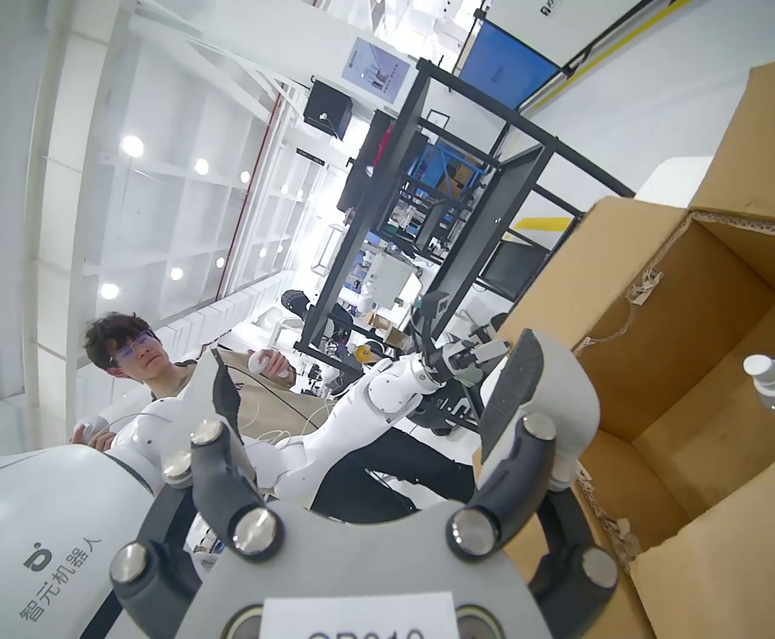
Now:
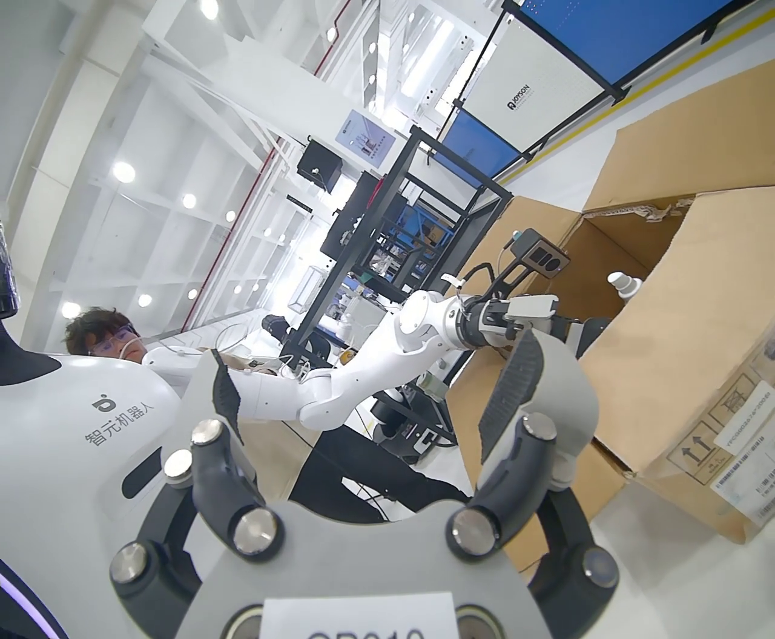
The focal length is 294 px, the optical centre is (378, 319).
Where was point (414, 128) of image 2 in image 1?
[423, 62]
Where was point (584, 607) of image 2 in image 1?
on the gripper
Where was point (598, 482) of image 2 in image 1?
out of view
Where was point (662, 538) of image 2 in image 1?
out of view
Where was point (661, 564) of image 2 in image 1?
out of view
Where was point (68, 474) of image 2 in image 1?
out of view
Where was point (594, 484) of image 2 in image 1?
out of view
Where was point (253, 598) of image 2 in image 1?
on the gripper
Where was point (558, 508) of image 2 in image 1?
on the gripper
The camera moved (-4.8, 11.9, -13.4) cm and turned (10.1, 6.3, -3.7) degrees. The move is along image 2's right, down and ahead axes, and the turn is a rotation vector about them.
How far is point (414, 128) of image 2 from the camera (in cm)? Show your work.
Match in image 1: (423, 62)
Lens distortion: too large to triangulate
Estimated depth ≈ 82.7 cm
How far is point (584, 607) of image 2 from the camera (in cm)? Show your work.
Match in image 1: it moves with the camera, so can't triangulate
Estimated depth ≈ 5.7 cm
